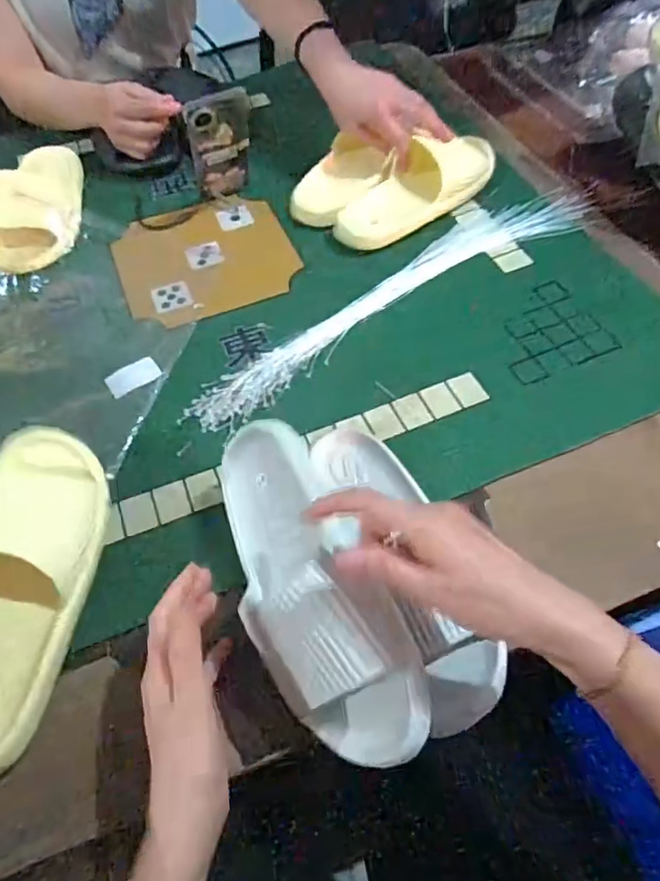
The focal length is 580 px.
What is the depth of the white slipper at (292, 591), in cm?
41.0
